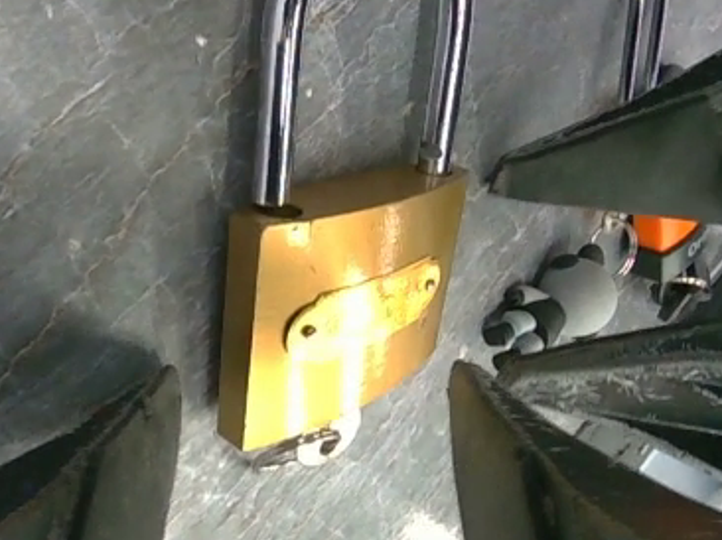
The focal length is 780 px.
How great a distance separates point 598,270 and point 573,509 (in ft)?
0.653

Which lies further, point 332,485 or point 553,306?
point 553,306

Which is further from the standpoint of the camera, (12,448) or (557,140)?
(557,140)

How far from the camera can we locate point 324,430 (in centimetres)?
18.3

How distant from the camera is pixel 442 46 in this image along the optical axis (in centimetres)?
17.4

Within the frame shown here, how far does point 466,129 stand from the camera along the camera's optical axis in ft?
0.656

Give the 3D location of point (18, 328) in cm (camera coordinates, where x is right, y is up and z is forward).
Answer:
(-5.4, -0.9, 12.0)

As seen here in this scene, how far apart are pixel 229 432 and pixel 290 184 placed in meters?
0.052

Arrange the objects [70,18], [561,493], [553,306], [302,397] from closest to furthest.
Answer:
[561,493] → [70,18] → [302,397] → [553,306]

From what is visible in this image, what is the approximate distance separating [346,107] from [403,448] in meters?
0.121

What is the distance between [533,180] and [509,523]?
0.428 ft

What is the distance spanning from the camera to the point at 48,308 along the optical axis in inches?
4.83

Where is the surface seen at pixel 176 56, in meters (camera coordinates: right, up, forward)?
(-0.030, 0.035, 0.124)

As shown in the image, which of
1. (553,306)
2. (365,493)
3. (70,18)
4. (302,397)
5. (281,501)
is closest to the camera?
(70,18)

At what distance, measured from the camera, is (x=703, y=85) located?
7.37 inches

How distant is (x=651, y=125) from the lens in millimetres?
195

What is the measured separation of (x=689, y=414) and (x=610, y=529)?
0.122 meters

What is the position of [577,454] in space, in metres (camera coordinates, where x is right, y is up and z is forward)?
(0.027, -0.023, 0.098)

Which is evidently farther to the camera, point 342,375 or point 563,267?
point 563,267

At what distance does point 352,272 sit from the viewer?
0.156 m

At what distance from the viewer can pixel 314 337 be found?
154 mm

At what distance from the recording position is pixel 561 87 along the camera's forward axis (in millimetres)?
231

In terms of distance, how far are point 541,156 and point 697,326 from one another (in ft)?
0.209
